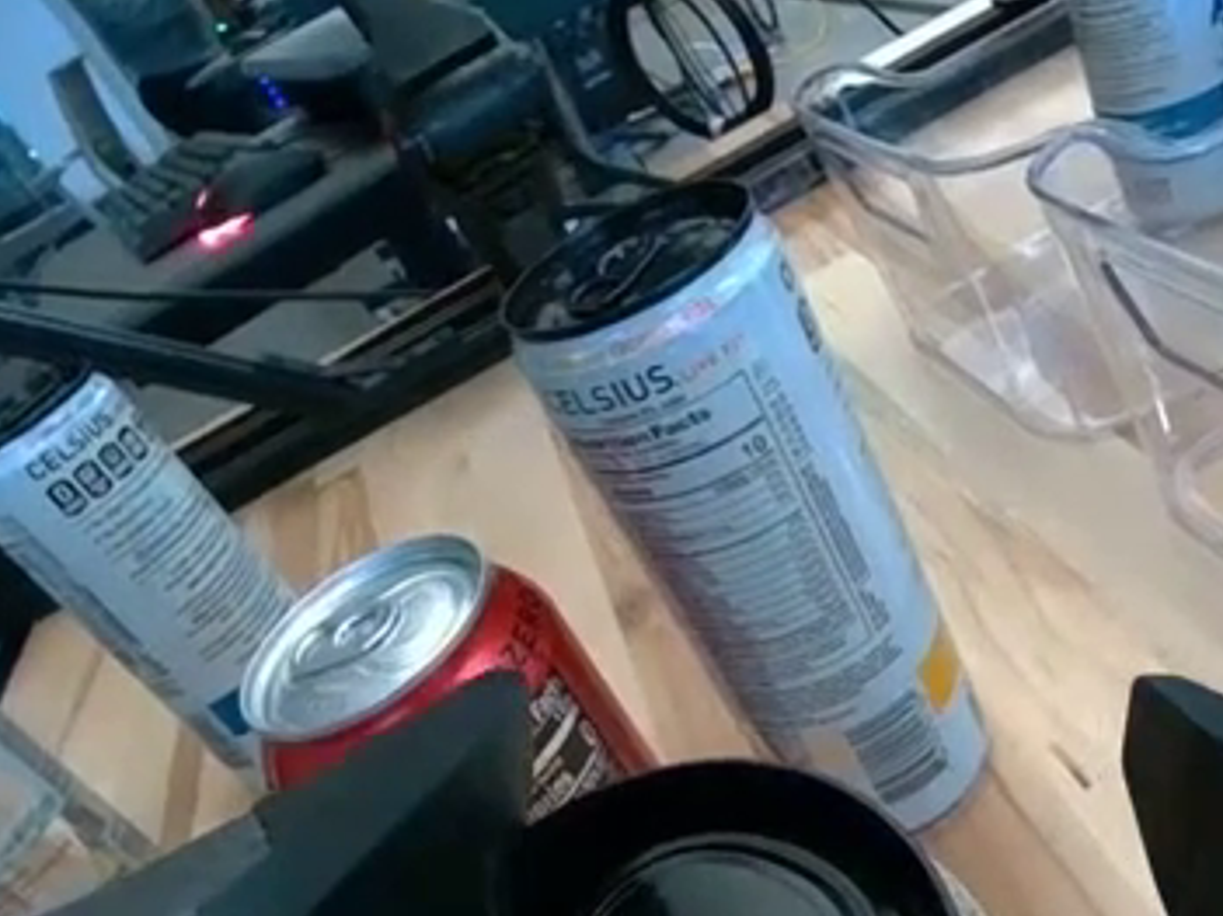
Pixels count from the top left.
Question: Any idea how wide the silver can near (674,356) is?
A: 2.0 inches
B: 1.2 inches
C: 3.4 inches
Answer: A

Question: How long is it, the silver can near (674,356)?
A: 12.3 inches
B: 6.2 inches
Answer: B

